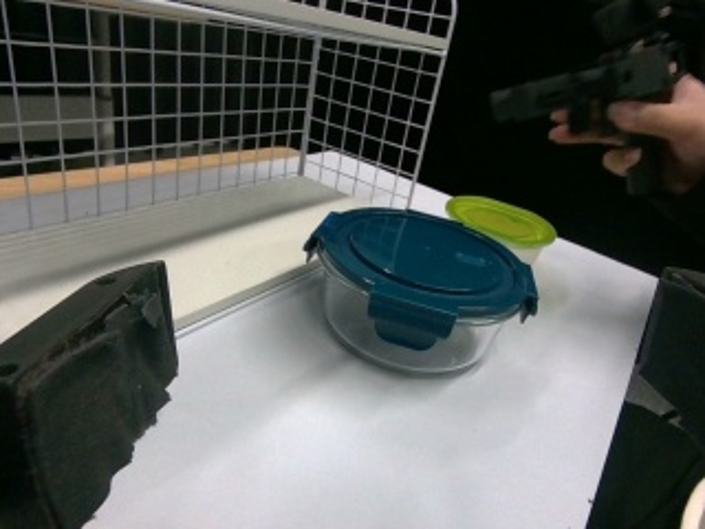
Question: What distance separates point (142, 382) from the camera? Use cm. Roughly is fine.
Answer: 8 centimetres.

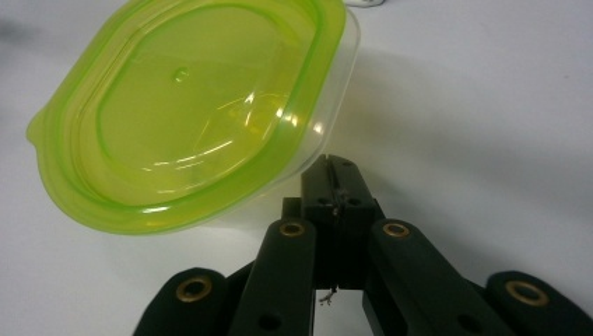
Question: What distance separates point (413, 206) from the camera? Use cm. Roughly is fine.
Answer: 12 centimetres.

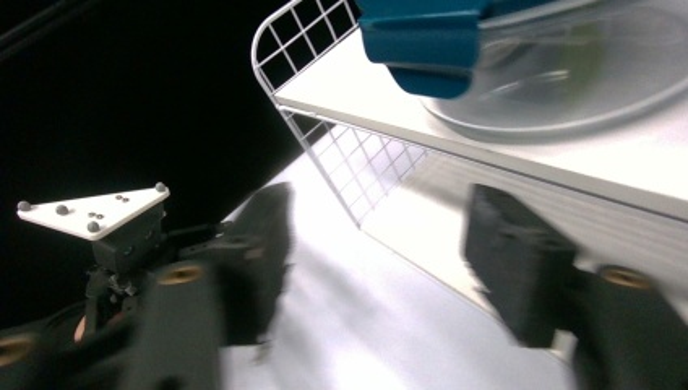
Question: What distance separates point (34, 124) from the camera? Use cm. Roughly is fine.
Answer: 87 centimetres.

